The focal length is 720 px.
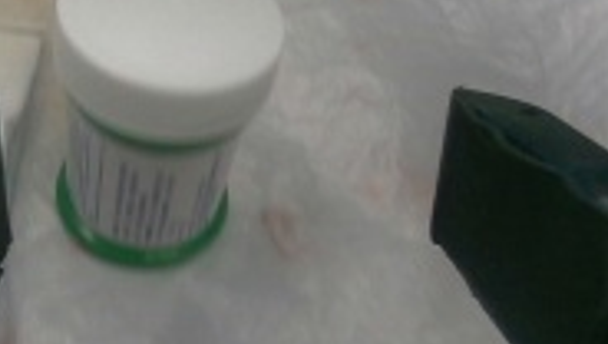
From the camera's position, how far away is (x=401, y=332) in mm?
158

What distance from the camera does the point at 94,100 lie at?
116mm

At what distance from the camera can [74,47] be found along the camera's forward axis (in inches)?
4.47

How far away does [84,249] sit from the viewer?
147 millimetres

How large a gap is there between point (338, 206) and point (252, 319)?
0.128 ft

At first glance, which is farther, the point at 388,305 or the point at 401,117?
the point at 401,117

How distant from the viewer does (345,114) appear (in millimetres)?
196

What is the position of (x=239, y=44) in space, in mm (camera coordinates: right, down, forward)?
(-11, -22, 122)

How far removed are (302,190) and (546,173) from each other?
90 mm

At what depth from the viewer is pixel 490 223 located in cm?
10.0

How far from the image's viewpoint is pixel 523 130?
0.100 metres

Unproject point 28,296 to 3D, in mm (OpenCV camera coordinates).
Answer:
(-55, 25, 136)

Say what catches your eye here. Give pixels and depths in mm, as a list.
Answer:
- small white jar (160, 100): 113 mm

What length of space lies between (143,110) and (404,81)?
11.1 centimetres

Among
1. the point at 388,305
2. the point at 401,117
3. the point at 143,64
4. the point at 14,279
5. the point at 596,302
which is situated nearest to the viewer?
the point at 596,302

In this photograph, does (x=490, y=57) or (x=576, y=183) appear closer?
(x=576, y=183)

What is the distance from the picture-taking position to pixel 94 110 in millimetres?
118

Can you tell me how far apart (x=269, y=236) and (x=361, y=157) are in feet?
0.122
